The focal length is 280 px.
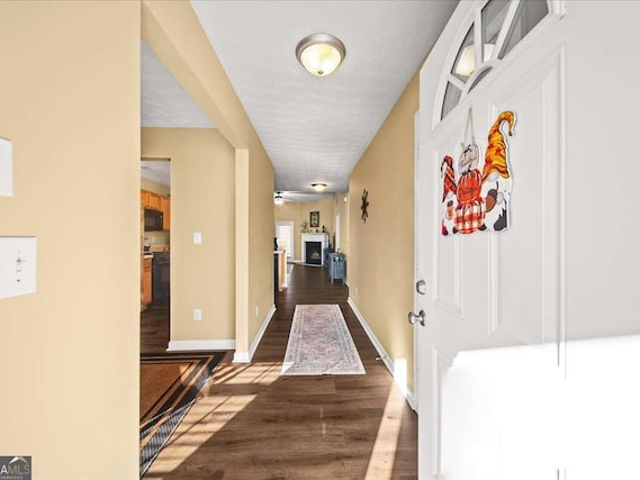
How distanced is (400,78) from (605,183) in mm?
1855

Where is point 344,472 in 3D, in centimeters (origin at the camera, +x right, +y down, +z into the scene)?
(13, 122, 149)

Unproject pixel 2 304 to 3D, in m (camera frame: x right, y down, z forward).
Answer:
(-0.63, 0.13, 0.57)

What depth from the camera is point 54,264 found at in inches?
27.1

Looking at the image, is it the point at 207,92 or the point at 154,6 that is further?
the point at 207,92

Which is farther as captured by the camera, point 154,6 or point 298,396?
point 298,396

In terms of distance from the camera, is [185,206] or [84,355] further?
[185,206]

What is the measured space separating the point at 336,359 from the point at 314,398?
2.33 ft

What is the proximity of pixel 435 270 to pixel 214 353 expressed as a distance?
268 cm

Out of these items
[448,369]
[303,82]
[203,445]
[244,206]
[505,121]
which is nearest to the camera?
[505,121]

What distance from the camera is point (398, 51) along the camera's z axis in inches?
67.8

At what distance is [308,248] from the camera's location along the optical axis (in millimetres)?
11640

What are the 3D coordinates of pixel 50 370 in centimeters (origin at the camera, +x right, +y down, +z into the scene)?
(-64, 31, 67)

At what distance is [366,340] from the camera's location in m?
3.36

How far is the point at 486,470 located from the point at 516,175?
81cm

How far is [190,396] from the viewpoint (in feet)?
7.19

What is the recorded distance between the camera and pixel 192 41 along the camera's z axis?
143 centimetres

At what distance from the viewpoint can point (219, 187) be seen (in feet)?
10.3

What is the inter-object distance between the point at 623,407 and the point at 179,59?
1845 millimetres

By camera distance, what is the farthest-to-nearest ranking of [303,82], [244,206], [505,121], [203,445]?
[244,206] > [303,82] > [203,445] > [505,121]

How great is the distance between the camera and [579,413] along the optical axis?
537 millimetres

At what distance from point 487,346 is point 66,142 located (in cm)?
124

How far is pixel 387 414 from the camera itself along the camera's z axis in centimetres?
195
